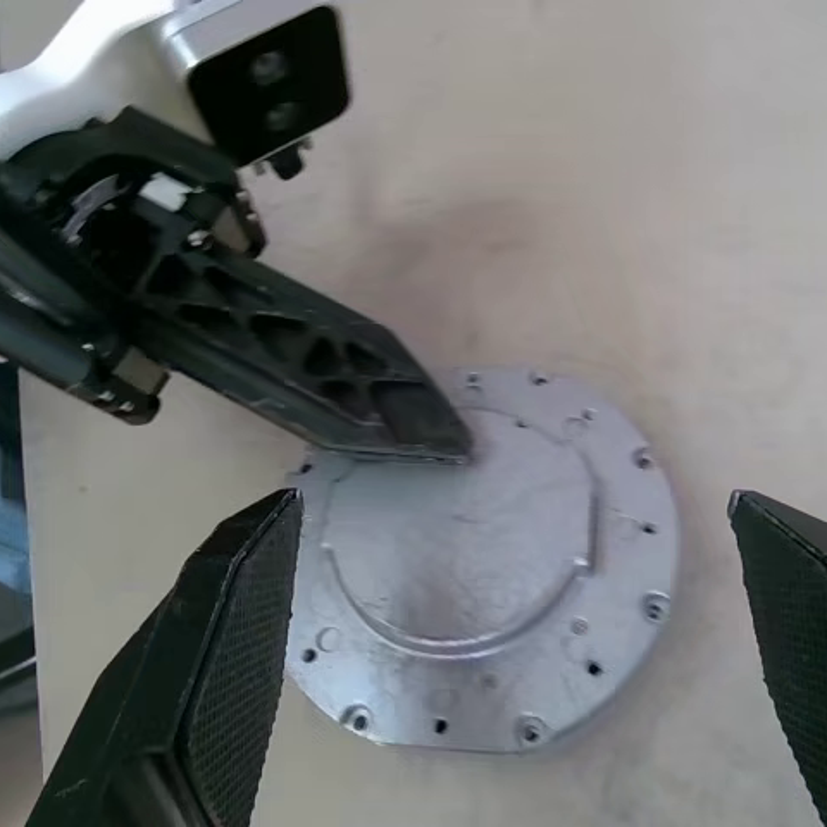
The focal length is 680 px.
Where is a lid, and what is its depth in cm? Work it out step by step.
Pixel: (493, 571)
Endpoints: (477, 750), (492, 367)
Span in pixels = √((492 - 477)² + (750 - 367)²) = 383 px
Physical span ≈ 8.1 cm
Depth = focal length × physical span / span in pixels = 680 × 8.1 / 383 = 14.4 cm
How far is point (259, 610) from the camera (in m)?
0.08
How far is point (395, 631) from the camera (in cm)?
13.7
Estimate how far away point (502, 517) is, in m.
0.14
